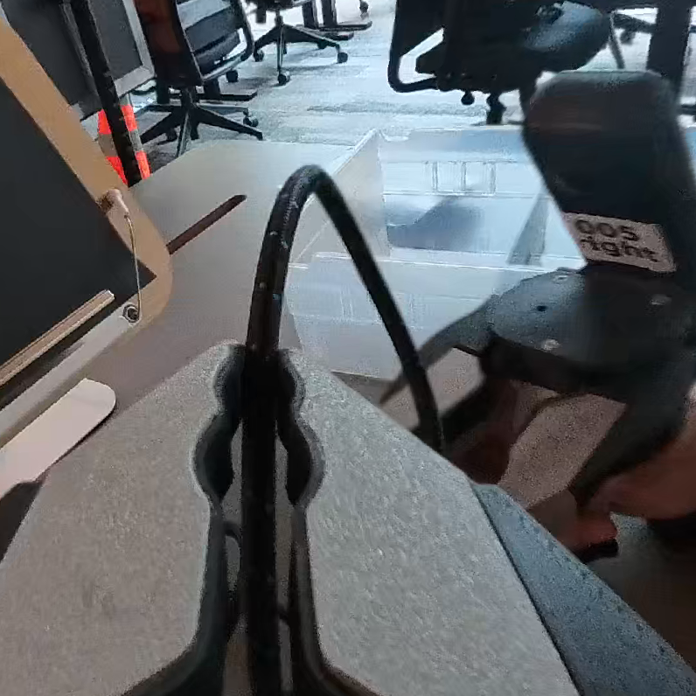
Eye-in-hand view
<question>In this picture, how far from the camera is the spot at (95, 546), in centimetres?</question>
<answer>Around 7.9 cm.</answer>
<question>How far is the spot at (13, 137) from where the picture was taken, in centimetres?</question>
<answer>Around 41.7 cm.</answer>
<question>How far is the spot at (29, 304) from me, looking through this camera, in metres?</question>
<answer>Around 0.391 m.</answer>
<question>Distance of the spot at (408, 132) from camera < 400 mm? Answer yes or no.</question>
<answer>No.</answer>
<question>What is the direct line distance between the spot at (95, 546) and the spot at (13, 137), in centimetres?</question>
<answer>Around 40.9 cm.</answer>
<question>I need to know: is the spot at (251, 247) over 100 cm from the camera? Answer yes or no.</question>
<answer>No.</answer>
